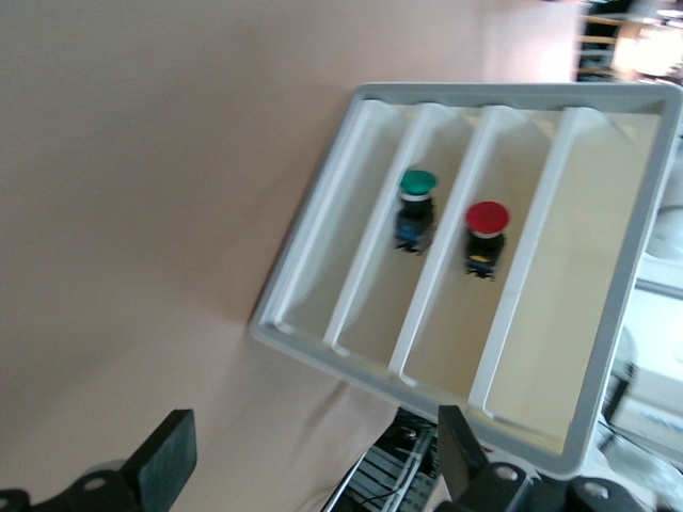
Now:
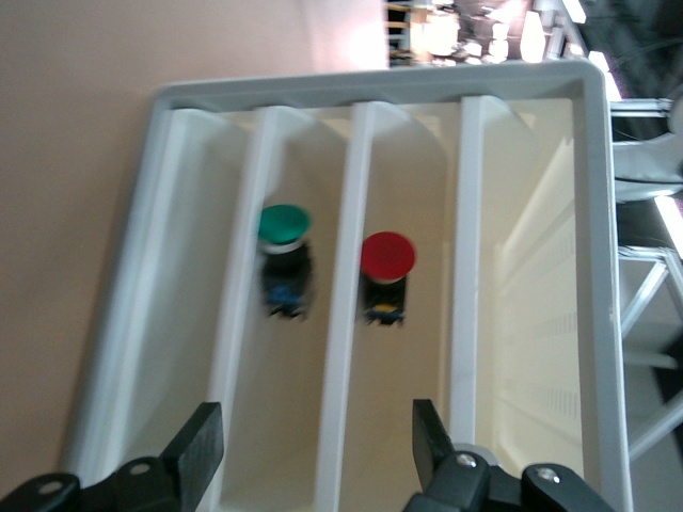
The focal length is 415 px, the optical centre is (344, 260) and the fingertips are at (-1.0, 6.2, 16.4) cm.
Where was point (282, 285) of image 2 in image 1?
[408, 225]
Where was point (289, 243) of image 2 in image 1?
[418, 195]
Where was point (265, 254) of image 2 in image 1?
[401, 200]
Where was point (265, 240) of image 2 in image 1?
[403, 189]
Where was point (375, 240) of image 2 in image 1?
[479, 206]
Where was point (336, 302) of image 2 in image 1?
[434, 243]
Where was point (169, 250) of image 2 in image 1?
[342, 190]
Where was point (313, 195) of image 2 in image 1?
[446, 168]
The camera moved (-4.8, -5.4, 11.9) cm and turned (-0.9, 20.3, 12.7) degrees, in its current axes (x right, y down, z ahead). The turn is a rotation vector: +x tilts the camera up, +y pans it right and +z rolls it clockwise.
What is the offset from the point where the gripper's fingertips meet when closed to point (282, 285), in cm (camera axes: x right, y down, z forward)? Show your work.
Match in image 1: (408, 225)
Lens distortion: small
With the camera's turn undone = (408, 225) rotated by (0.9, -20.3, -12.7) degrees = (250, 221)
Shift in y = 221 - 285 = -64 px
Pixels from centre = 221 - 260 = -39 px
Depth = (focal length · move down - pixels from centre · move ahead) / shift = (415 · (-5.4) - (-39) · 11.9) / (-64) = (-2241 - (-464.1)) / (-64) = -1776.9 / (-64) = 27.8 cm
Right of the camera = (x - centre x) · depth / focal length = (282 - 344) · 27.8 / 415 = -4.2 cm
Down from the camera = (y - centre y) · depth / focal length = (285 - 260) · 27.8 / 415 = 1.7 cm
From the fingertips = (right, down, depth) - fingertips = (-4.2, 1.7, 27.8) - (-1.0, 6.2, 16.4) = (-3.2, -4.5, 11.4) cm
Between the fingers? no
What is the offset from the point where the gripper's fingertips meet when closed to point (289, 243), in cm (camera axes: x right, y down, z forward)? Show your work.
Match in image 1: (418, 195)
Lens distortion: small
With the camera's turn undone = (418, 195) rotated by (0.9, -20.3, -12.7) degrees = (253, 190)
Shift in y = 190 - 243 = -53 px
Pixels from centre = 190 - 260 = -70 px
Depth = (focal length · move down - pixels from centre · move ahead) / shift = (415 · (-5.4) - (-70) · 11.9) / (-53) = (-2241 - (-833)) / (-53) = -1408 / (-53) = 26.6 cm
Right of the camera = (x - centre x) · depth / focal length = (289 - 344) · 26.6 / 415 = -3.5 cm
Down from the camera = (y - centre y) · depth / focal length = (243 - 260) · 26.6 / 415 = -1.1 cm
From the fingertips = (right, down, depth) - fingertips = (-3.5, -1.1, 26.6) - (-1.0, 6.2, 16.4) = (-2.5, -7.3, 10.2) cm
Between the fingers? no
